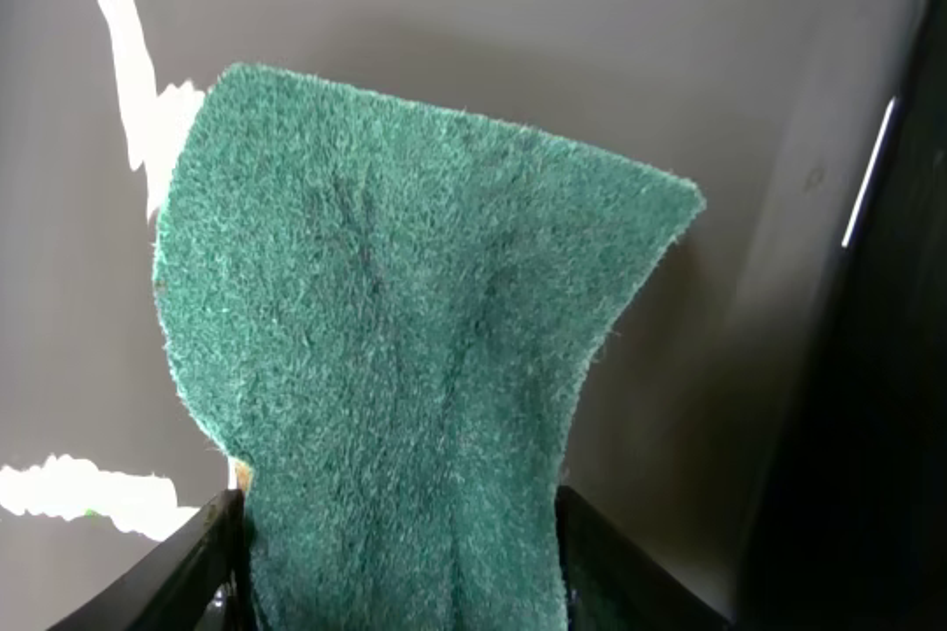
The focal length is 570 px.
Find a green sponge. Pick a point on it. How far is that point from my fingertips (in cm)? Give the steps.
Where the fingertips would meet: pixel (394, 517), depth: about 9.5 cm
Green sponge: pixel (412, 246), depth: about 7.4 cm
Forward = object depth - fingertip depth = 7.4 - 9.5 = -2.1 cm
Right of the fingertips: about 0.3 cm
Down from the fingertips: about -4.3 cm
Distance = sqrt(forward^2 + right^2 + down^2) = sqrt((-2.1)^2 + 0.3^2 + (-4.3)^2) = 4.8 cm
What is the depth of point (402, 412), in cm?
7.8
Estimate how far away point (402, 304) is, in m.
0.076
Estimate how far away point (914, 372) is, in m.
0.084
